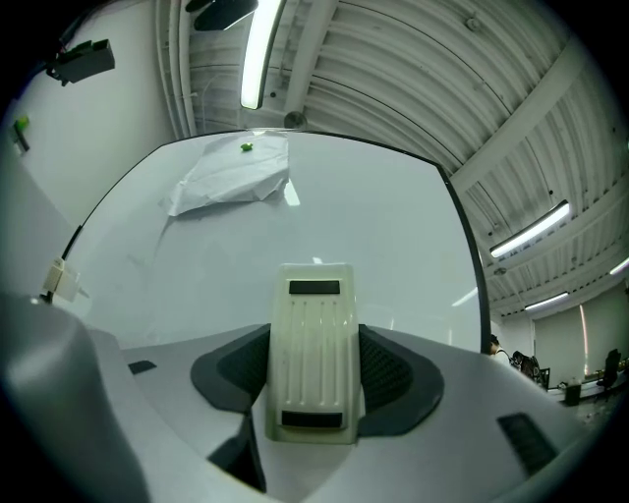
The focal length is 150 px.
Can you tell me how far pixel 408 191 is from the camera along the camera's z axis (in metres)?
0.211

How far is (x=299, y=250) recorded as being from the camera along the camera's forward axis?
14.6cm

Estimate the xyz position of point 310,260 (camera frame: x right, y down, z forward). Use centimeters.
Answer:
(-0.5, 1.1, 14.0)

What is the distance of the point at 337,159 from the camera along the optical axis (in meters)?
0.254

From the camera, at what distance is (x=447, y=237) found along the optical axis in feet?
0.534

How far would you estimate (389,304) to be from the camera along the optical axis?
4.69 inches

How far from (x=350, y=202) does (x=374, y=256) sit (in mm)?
82

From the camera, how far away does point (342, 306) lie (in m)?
0.085

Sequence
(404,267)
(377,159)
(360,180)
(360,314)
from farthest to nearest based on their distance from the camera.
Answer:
(377,159) → (360,180) → (404,267) → (360,314)

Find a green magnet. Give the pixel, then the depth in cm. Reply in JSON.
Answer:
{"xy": [247, 148], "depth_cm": 27.8}

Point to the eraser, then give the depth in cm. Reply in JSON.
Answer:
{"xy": [313, 355], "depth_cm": 7.2}

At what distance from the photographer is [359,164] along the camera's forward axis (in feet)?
0.811

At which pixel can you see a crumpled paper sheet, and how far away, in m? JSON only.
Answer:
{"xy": [231, 176], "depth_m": 0.210}

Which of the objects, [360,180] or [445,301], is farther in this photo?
[360,180]

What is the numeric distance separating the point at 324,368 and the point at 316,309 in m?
0.034

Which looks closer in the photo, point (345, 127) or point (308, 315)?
point (308, 315)

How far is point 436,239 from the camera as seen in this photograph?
0.160 meters

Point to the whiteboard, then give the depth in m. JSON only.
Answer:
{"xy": [373, 247], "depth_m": 0.151}

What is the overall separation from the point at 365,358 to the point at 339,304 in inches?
1.39

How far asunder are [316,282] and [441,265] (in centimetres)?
15.0

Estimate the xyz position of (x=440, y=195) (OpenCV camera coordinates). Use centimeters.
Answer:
(22.8, -9.8, 21.5)
